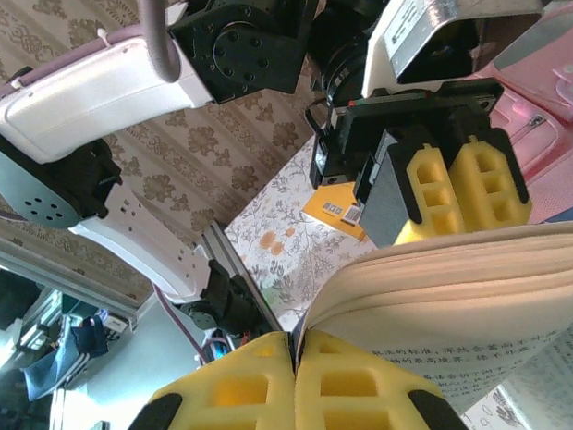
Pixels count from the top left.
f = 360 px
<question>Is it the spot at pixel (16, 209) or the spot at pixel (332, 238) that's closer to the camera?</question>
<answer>The spot at pixel (16, 209).</answer>
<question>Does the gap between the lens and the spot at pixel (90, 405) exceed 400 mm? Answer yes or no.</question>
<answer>Yes.</answer>
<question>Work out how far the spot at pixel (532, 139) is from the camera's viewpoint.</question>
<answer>Somewhere near 350 mm.</answer>
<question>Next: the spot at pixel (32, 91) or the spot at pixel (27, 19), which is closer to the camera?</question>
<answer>Going with the spot at pixel (32, 91).</answer>
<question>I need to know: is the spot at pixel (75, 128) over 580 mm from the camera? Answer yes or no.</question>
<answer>No.</answer>
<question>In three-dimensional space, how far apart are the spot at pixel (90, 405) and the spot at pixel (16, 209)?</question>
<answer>628 mm</answer>
